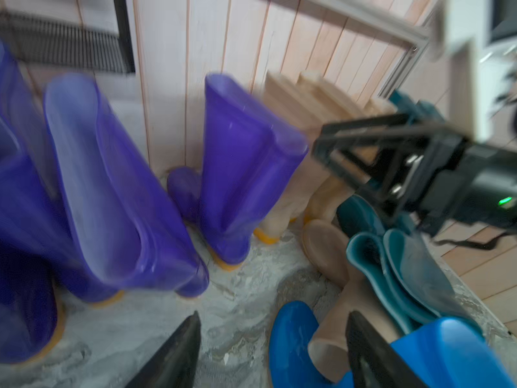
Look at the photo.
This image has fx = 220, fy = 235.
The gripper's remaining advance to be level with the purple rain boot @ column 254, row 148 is 16 cm.
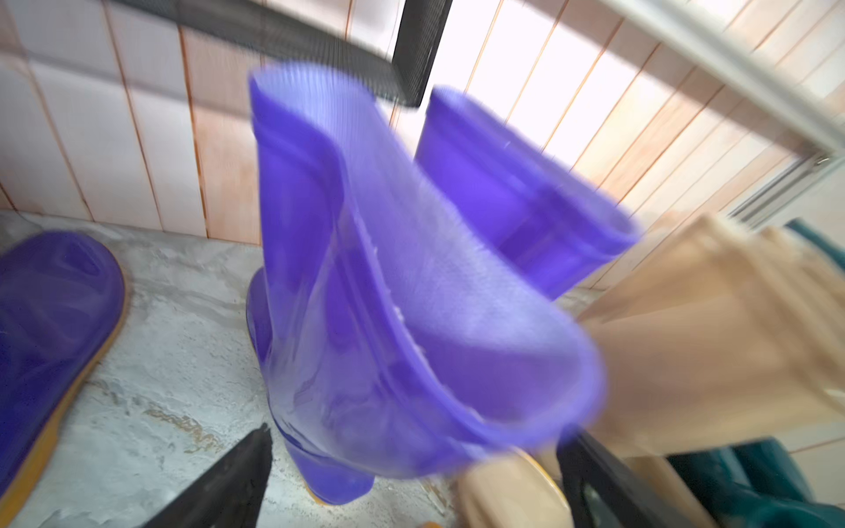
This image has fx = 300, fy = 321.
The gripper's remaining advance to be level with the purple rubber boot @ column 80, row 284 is 15 cm.
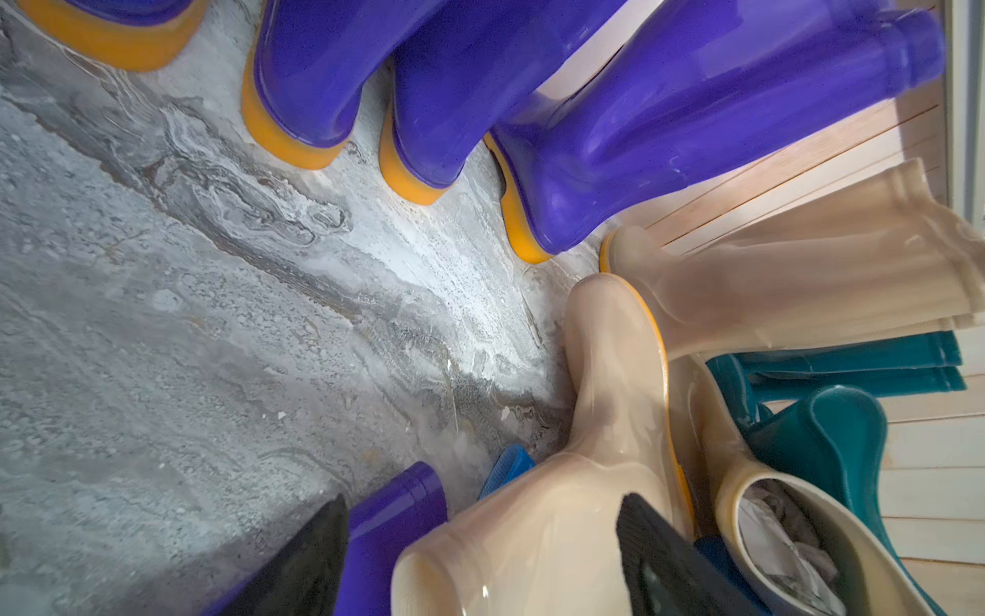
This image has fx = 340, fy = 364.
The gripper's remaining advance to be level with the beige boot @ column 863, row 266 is 17 cm.
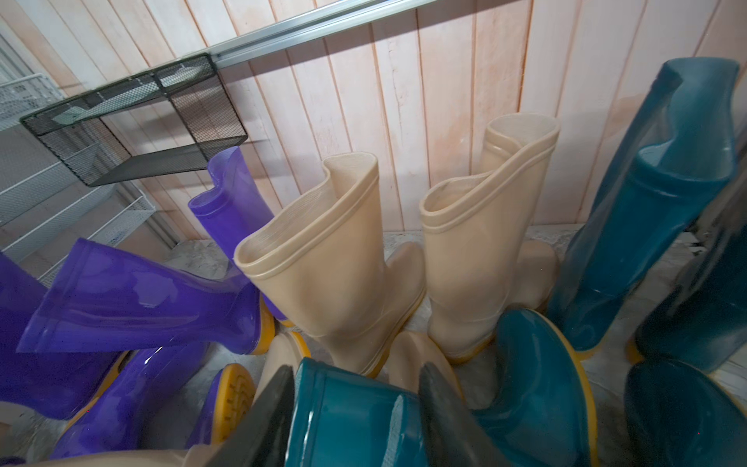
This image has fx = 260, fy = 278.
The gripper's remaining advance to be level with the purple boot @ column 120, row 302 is 19 cm.
